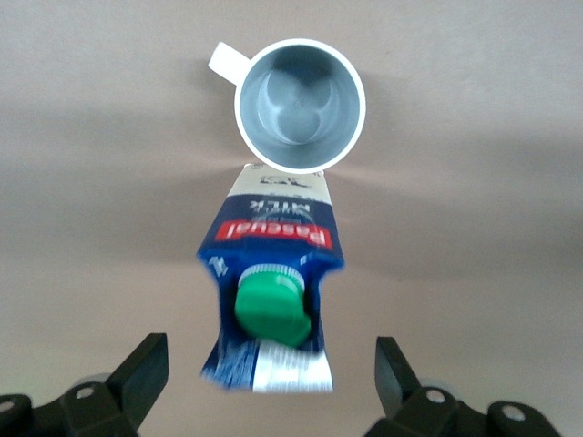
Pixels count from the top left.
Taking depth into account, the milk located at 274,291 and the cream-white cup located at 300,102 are 203 millimeters apart.
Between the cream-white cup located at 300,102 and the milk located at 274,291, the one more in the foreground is the milk.
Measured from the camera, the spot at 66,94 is 307 millimeters away.
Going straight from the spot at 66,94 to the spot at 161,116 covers 83 millimeters.
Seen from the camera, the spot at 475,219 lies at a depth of 346 millimeters.
